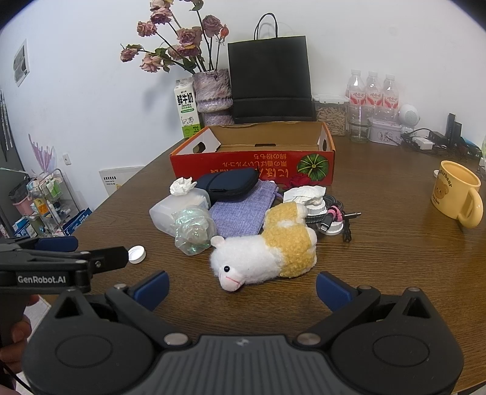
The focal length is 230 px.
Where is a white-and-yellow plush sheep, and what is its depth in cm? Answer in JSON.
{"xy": [267, 246], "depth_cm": 23.4}
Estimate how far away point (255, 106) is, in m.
0.669
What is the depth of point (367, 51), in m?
0.513
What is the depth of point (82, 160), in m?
1.219
